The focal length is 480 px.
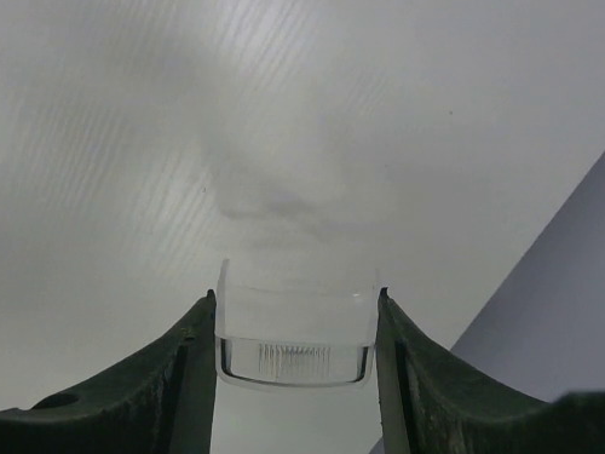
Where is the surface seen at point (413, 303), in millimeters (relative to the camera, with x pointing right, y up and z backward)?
(80, -55, -339)

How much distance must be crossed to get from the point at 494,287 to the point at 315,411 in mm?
166

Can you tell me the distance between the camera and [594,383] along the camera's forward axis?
289mm

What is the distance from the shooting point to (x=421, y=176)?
29.7 centimetres

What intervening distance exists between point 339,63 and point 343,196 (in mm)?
77

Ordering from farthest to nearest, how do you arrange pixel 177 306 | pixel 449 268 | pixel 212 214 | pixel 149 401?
pixel 449 268, pixel 177 306, pixel 212 214, pixel 149 401

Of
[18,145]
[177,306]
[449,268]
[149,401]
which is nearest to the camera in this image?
[149,401]

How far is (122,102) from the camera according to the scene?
0.24m

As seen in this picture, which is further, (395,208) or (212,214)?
(395,208)

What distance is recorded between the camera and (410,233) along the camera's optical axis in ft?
1.03

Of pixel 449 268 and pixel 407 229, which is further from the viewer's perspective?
pixel 449 268

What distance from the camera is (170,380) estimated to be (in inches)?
3.37

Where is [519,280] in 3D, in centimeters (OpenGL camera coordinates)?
(16.6, -4.1, -35.5)

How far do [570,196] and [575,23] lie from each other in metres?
0.12

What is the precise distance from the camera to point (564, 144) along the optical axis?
0.31 meters

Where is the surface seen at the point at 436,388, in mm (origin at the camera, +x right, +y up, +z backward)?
(22, -26, -75)

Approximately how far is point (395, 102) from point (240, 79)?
0.09 meters

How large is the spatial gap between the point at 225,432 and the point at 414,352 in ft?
0.97

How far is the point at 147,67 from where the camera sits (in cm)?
23.7

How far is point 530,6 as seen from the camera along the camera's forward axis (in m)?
0.27

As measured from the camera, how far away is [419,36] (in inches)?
10.22

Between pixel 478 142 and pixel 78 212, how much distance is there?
0.782ft
